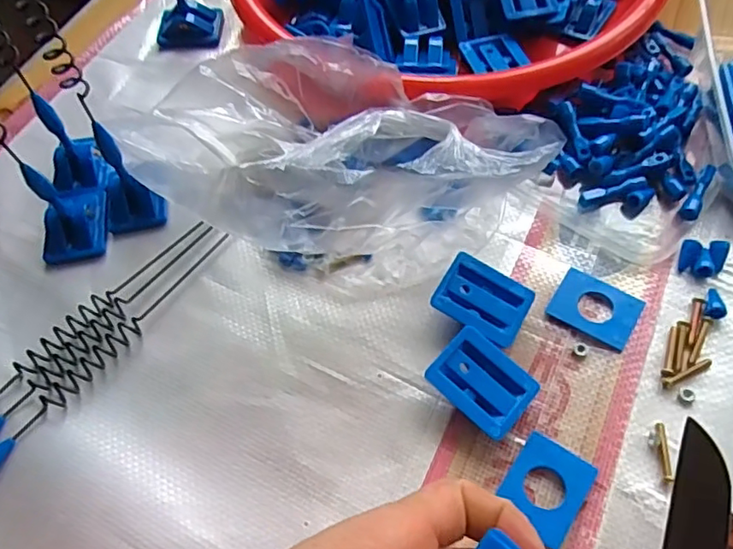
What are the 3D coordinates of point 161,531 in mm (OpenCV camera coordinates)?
(-90, 112, 251)

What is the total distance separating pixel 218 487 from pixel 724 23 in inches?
17.03

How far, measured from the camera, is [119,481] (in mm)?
263

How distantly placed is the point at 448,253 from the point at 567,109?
11.5cm

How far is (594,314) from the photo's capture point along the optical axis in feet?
0.964

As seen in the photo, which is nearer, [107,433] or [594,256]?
[107,433]

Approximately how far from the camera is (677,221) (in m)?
0.316

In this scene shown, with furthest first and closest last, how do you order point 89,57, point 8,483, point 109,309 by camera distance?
point 89,57 > point 109,309 > point 8,483

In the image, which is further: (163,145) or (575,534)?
(163,145)

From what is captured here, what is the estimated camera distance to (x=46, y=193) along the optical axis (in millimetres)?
316

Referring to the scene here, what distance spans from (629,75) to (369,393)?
0.245 metres

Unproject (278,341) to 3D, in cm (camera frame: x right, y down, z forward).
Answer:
(-4.5, 3.5, 29.6)

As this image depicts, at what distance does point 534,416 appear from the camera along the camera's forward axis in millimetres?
269

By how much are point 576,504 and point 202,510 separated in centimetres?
16.3

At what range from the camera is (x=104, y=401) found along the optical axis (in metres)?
0.287

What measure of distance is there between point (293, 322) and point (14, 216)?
18.6 centimetres

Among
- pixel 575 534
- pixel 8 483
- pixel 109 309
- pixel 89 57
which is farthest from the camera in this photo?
pixel 89 57

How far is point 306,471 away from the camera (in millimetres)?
266

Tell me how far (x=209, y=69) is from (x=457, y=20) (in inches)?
6.61

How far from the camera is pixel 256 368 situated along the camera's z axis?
0.289 m

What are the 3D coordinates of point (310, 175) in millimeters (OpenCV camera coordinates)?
(-25, -44, 254)

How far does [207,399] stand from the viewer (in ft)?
0.927
